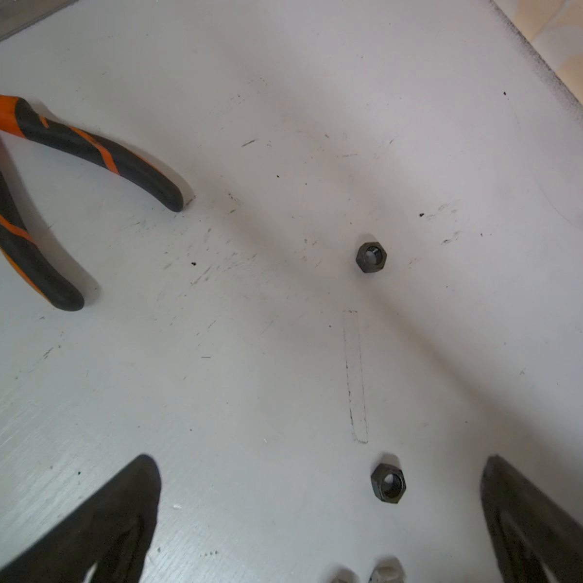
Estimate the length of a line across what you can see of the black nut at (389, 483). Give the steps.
Actual span ≈ 2.5 cm
Opposite edges: (372, 473), (403, 492)
Span in pixels = sqrt((403 - 372)^2 + (492 - 473)^2) = 36 px
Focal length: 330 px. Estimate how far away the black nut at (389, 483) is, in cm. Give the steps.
Depth = focal length * actual span / span in pixels = 330 * 2.5 / 36 = 22.9 cm
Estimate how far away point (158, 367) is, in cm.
20.3
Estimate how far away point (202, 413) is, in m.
0.20
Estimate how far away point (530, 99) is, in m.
0.36
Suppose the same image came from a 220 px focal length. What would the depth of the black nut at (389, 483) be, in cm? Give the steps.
Depth = focal length * actual span / span in pixels = 220 * 2.5 / 36 = 15.3 cm
